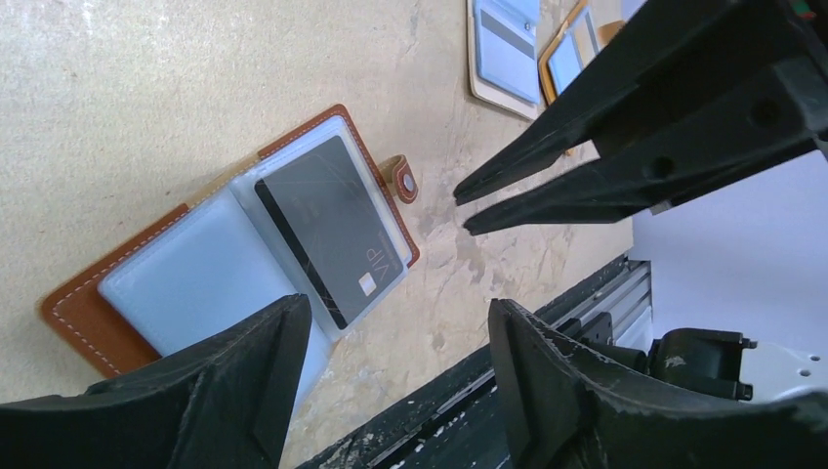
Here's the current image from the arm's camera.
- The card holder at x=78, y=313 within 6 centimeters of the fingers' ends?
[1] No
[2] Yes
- [1]
